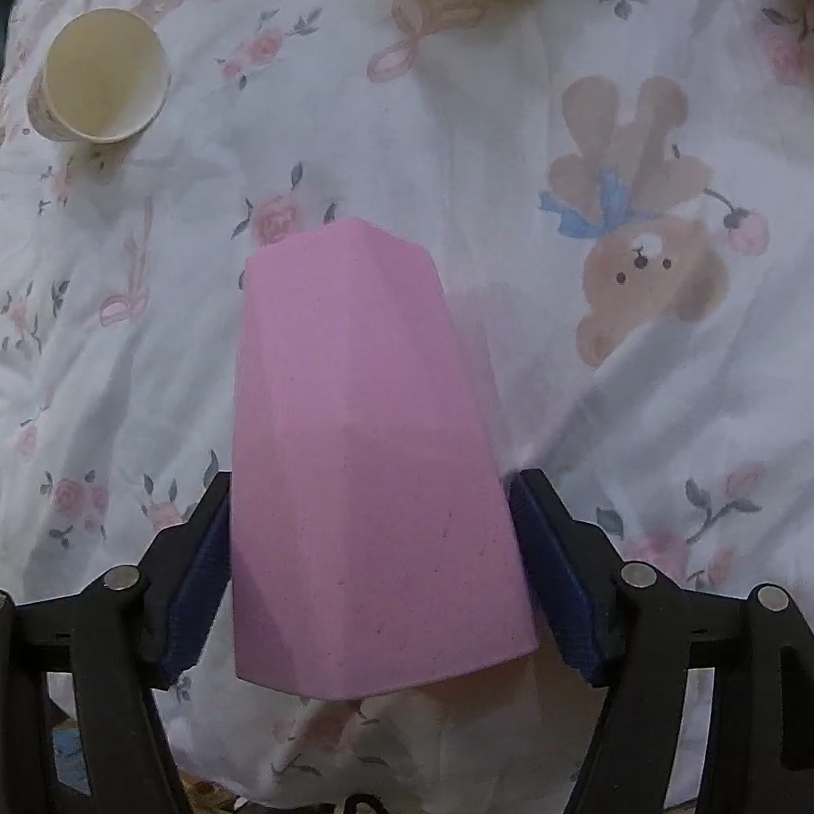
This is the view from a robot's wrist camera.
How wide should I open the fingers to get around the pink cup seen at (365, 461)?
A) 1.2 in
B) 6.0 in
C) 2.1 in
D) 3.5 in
C
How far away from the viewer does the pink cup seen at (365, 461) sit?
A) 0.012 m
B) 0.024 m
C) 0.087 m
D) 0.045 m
C
